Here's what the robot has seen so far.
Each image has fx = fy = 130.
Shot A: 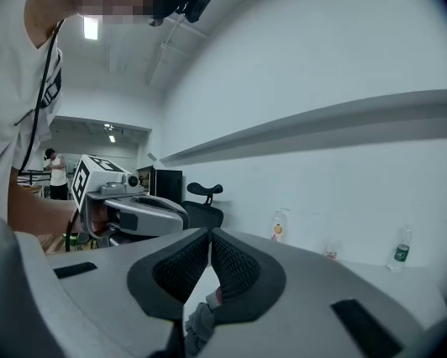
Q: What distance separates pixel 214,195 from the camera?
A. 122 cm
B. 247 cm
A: A
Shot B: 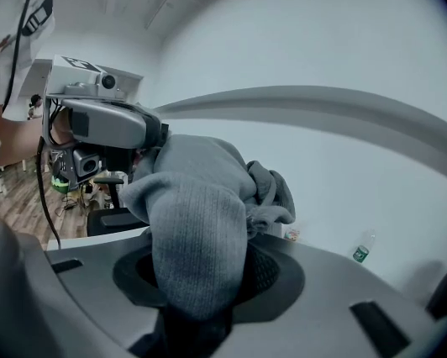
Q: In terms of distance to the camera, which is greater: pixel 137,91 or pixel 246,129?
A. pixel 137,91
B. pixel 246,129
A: A
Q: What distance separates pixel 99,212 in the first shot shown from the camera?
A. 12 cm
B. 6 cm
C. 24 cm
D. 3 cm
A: A
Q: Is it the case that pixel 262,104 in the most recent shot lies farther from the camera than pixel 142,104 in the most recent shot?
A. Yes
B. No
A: B
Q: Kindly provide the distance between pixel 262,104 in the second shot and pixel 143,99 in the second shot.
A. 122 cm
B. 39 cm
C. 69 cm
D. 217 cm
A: D
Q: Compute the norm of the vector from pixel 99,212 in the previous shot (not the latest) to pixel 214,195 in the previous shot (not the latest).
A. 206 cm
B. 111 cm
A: B
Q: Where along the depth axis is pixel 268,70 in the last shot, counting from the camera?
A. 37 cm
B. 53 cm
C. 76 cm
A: B
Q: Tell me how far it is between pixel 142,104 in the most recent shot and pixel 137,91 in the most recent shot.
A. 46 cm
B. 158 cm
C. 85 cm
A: A
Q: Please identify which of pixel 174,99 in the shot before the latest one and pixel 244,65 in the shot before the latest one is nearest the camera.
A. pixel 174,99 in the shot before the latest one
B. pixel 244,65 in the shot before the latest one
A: B
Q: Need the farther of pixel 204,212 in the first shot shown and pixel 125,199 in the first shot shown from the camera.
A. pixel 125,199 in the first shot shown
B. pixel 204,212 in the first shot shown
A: B
